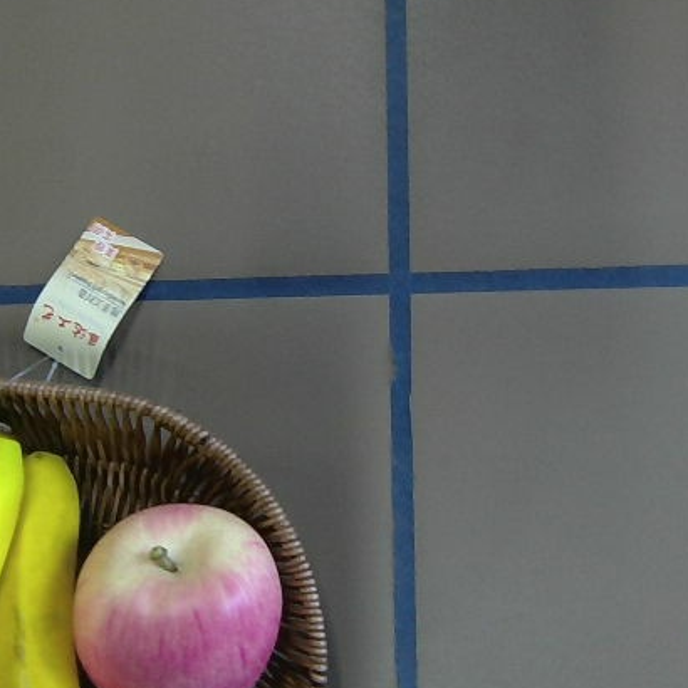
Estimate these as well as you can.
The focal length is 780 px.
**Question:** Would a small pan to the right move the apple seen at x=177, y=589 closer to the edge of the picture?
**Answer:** Yes.

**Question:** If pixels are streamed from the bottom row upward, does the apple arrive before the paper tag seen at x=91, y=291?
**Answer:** Yes.

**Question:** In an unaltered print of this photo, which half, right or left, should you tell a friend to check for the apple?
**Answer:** Left.

